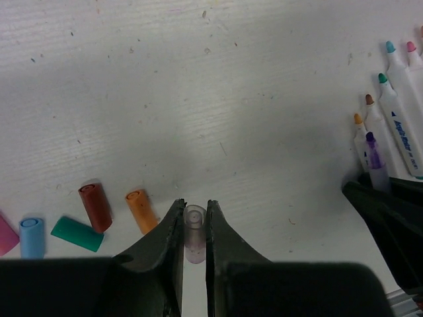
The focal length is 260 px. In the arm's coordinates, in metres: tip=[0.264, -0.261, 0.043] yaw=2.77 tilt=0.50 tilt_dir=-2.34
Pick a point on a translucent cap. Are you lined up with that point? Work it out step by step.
Translucent cap: at (194, 233)
Spot straight below the gripper: (193, 178)
Error right in the picture ≈ -0.008 m
Error up in the picture ≈ -0.001 m
Picture right, in the arm's axes = (cos(yaw), sin(yaw)) = (cos(2.77), sin(2.77)) = (-0.932, 0.363)
Picture up, in the arm's axes = (-sin(yaw), cos(yaw)) = (-0.363, -0.932)
Move = error right · picture right + error up · picture up = -0.008 · (-0.932, 0.363) + (-0.001) · (-0.363, -0.932) = (0.008, -0.002) m
New position = tip + move = (0.264, -0.261) + (0.008, -0.002) = (0.272, -0.263) m
Distance to move = √(0.008² + (-0.002)²) = 0.008 m
Lined up (within 0.02 m)? 0.008 < 0.02, so yes
